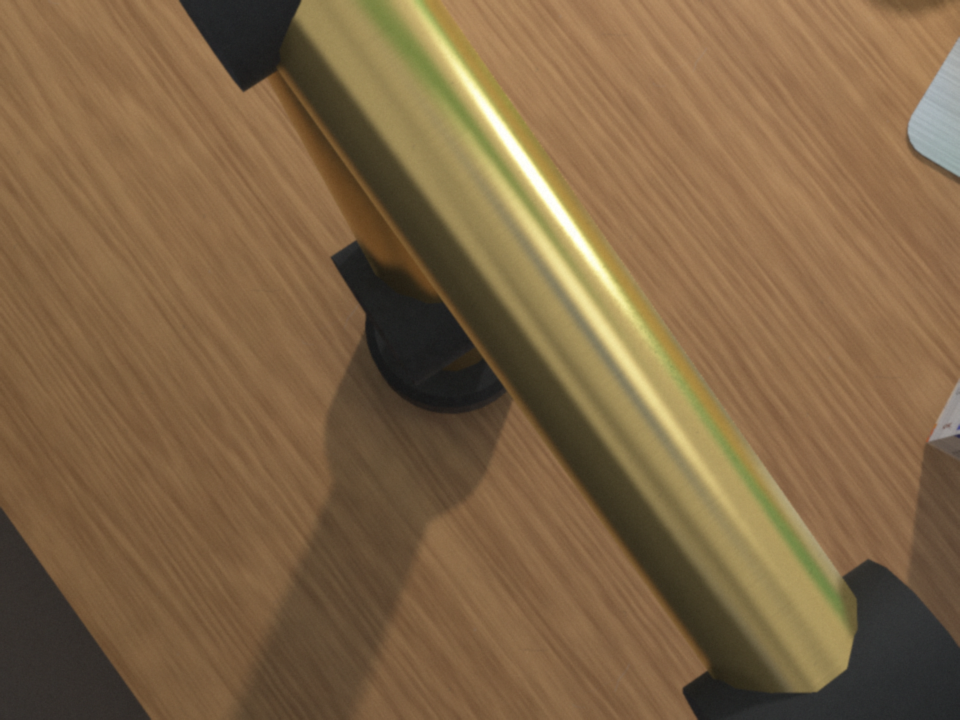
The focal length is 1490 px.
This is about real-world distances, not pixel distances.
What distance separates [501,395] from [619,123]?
5.27 inches

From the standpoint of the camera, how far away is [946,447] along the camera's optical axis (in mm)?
632

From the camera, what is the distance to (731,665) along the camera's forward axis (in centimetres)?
35.9

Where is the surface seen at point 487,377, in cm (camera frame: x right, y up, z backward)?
(0.3, -0.7, -61.3)

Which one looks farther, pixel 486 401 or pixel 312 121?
pixel 486 401

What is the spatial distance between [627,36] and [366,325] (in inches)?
7.11

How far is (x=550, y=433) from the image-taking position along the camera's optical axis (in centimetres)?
35.5

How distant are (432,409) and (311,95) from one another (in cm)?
30.1

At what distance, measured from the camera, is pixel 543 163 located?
348mm

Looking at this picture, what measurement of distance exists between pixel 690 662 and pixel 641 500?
303 mm

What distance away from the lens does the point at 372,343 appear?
0.617 meters

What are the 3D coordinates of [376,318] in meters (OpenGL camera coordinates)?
(-0.034, 0.014, -0.484)

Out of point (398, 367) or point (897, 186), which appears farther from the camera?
point (897, 186)

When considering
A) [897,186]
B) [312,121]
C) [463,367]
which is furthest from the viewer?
[897,186]

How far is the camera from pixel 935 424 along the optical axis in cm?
64.4

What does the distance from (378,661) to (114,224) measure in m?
0.224

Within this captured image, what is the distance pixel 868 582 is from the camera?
36.9 centimetres

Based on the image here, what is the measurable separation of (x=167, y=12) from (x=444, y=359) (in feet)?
0.863

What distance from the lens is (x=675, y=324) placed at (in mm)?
651

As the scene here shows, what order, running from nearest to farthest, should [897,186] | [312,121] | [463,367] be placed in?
[312,121] < [463,367] < [897,186]

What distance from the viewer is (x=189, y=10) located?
352 mm

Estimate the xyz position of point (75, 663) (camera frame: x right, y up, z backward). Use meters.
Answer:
(-0.159, -0.119, -0.584)
